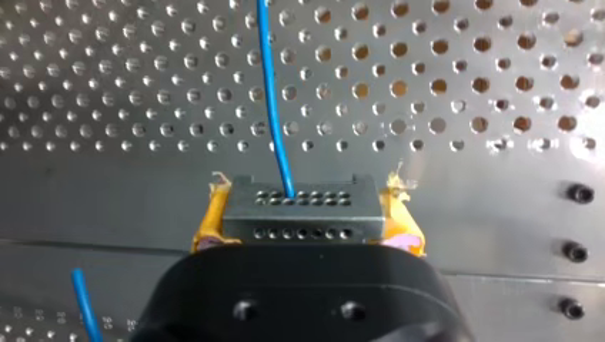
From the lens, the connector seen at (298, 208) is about 11.4 cm away.
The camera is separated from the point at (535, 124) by 21.5 cm.
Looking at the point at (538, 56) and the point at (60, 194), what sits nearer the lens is the point at (538, 56).
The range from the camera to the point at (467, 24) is 21.5 cm.
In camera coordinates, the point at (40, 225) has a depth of 30.4 cm.
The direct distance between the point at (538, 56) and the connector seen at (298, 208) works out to 16.5 cm.
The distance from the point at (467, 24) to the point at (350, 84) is 6.5 cm.
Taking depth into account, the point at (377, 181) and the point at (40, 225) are 23.9 cm apart.
